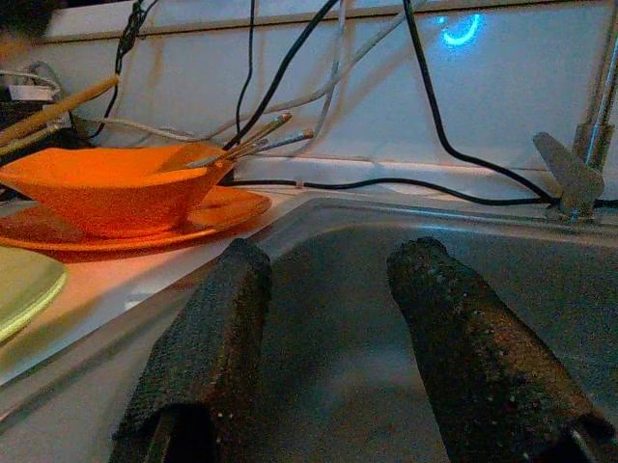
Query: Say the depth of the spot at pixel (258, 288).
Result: 8.8 centimetres
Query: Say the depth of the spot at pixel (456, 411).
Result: 7.0 centimetres
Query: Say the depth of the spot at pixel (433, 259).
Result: 8.9 centimetres
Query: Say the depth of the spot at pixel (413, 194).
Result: 43.7 centimetres
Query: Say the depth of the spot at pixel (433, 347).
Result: 8.0 centimetres
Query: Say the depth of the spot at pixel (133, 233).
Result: 30.3 centimetres
